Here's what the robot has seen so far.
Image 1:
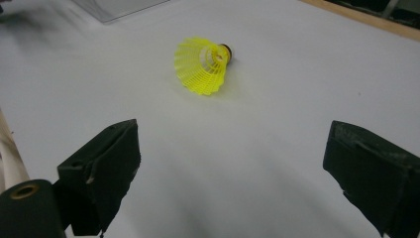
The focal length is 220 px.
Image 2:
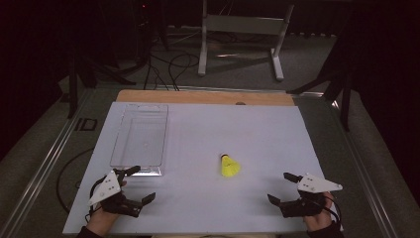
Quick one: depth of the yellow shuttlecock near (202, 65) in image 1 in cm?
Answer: Approximately 26.4 cm.
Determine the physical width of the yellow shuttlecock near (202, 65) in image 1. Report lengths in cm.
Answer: Something like 6.1 cm.
